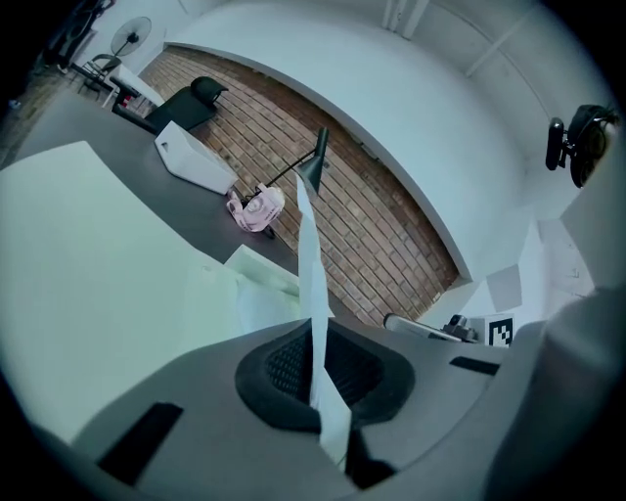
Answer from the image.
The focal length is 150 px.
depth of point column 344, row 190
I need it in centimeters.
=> About 73.1 cm.
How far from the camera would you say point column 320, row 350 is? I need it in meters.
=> About 0.085 m.
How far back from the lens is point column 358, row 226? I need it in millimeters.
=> About 745 mm.
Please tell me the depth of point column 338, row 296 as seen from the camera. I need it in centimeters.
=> About 77.2 cm.
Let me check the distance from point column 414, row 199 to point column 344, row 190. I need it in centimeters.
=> About 41.3 cm.
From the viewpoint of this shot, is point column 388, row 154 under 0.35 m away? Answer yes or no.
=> No.
